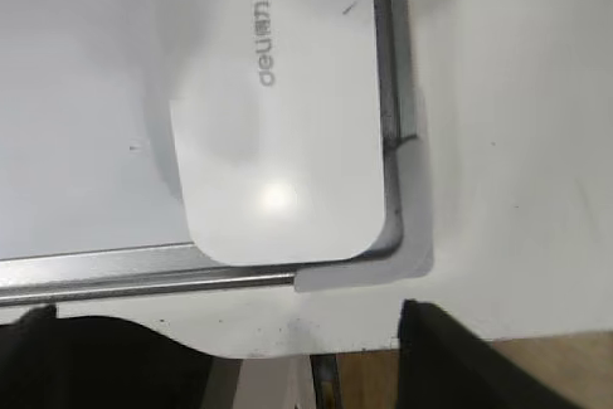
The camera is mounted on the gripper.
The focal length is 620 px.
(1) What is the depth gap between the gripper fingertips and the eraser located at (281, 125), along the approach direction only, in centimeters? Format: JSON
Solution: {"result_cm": 7.3}
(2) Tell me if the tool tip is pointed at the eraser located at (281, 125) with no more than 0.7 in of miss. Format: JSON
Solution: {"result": false}
